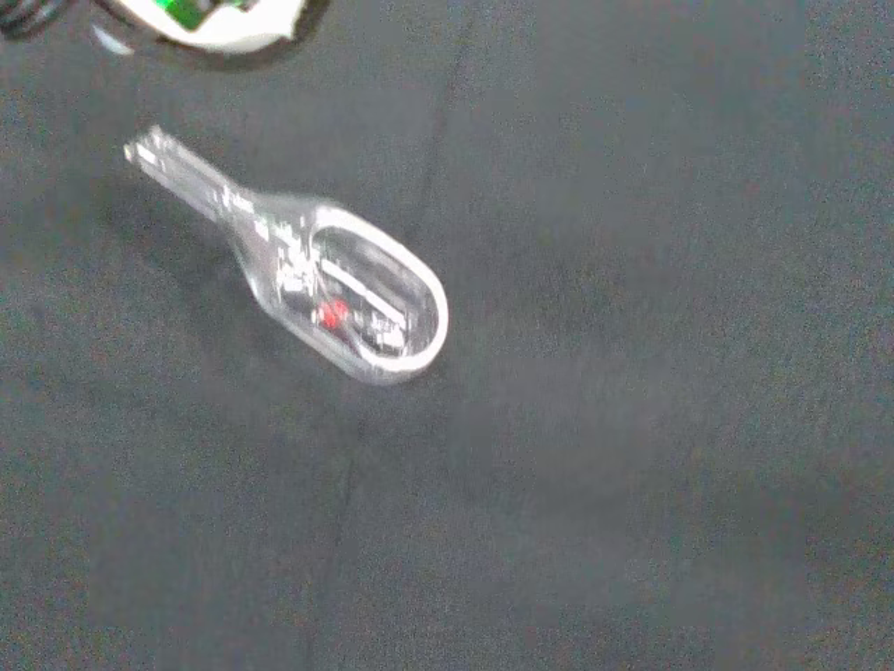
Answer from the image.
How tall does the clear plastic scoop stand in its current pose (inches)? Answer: 1.2 inches
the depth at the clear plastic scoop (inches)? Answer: 9.2 inches
